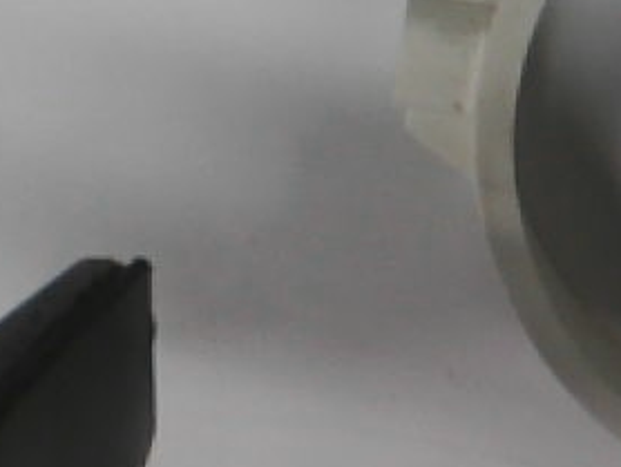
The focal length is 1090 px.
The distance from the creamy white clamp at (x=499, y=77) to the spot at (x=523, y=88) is 0.2 inches.
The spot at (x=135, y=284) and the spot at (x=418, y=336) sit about 3.3 inches from each other.
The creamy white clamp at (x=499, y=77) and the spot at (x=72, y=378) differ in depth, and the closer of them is the spot at (x=72, y=378).
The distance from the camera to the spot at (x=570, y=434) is 7.7 inches.
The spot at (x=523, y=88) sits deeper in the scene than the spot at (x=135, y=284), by 2.2 inches.
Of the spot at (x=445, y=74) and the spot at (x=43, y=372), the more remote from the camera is the spot at (x=445, y=74).
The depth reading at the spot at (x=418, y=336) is 7.6 inches.
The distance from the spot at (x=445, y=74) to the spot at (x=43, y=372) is 3.8 inches.
